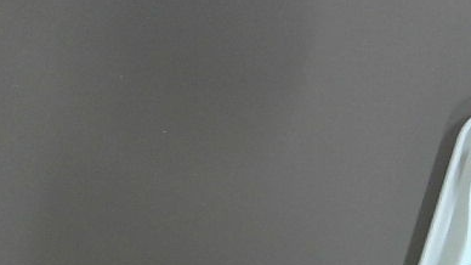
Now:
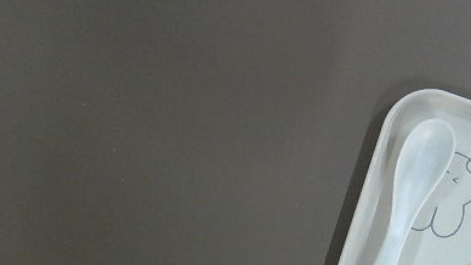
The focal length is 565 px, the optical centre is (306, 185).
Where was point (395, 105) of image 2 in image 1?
[470, 119]
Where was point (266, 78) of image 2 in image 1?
[343, 95]
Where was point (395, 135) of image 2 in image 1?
[468, 148]
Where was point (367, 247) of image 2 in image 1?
[442, 258]
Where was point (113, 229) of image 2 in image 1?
[196, 247]
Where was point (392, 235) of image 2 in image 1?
[469, 247]
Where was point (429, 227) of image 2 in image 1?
out of view
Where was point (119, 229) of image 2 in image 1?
[202, 247]
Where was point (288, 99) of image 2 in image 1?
[365, 115]
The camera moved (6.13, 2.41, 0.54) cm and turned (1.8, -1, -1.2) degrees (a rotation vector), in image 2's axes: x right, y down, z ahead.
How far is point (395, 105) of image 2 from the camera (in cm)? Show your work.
Match in image 1: (470, 119)
Lens distortion: small
Corrected for the turn = (470, 119) rotated by (-1.8, 1, 1.2) degrees = (481, 140)
Disparity in x = 481 - 395 = 86 px
Pixels from centre = 481 - 306 = 175 px
Depth = (focal length * move right - pixels from centre * move ahead) / disparity = (565 * 6.13 - 175 * 0.54) / 86 = (3463.45 - 94.5) / 86 = 3368.95 / 86 = 39.2 cm
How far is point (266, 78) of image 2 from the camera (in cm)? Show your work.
Match in image 1: (343, 95)
Lens distortion: small
Corrected for the turn = (343, 95) rotated by (-1.8, 1, 1.2) degrees = (354, 114)
Disparity in x = 354 - 266 = 88 px
Pixels from centre = 354 - 306 = 48 px
Depth = (focal length * move right - pixels from centre * move ahead) / disparity = (565 * 6.13 - 48 * 0.54) / 88 = (3463.45 - 25.92) / 88 = 3437.53 / 88 = 39.1 cm
